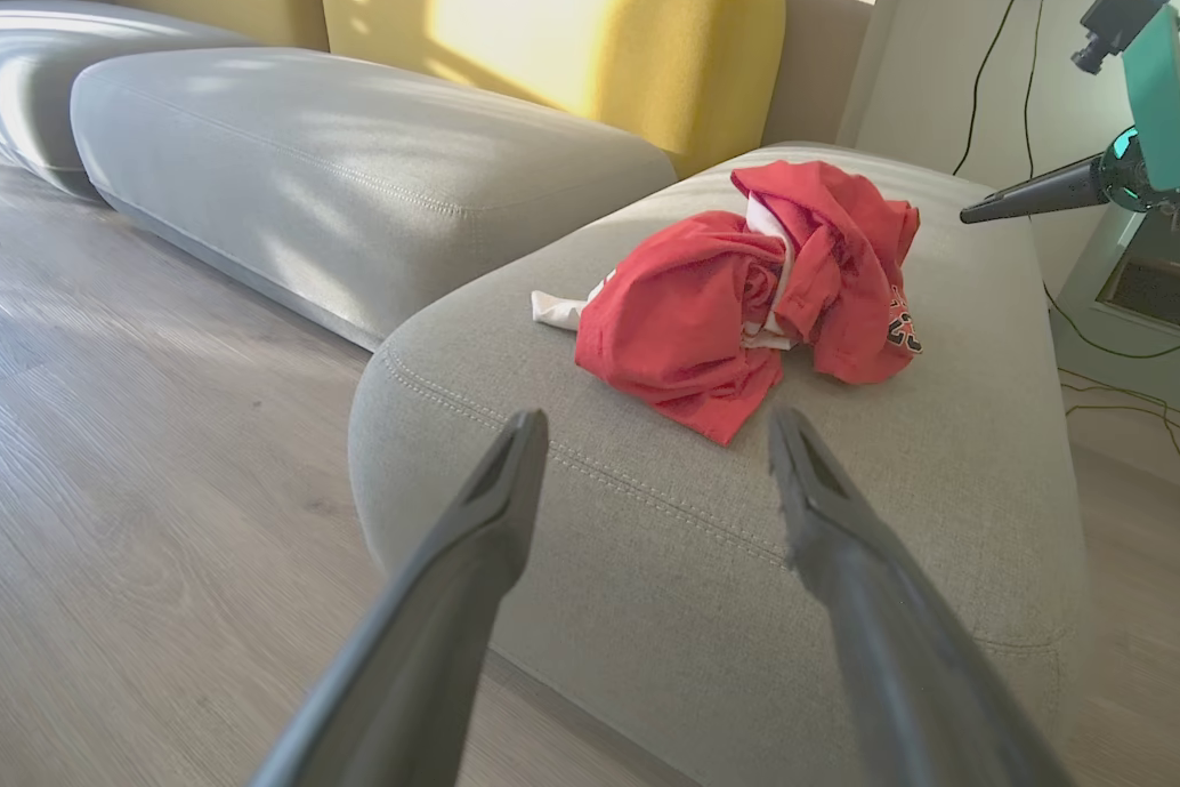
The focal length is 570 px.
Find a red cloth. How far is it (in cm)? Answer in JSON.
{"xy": [689, 288], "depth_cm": 34.4}
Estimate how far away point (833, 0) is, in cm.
110.6
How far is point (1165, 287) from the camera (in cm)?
113.5
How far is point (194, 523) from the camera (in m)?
0.641
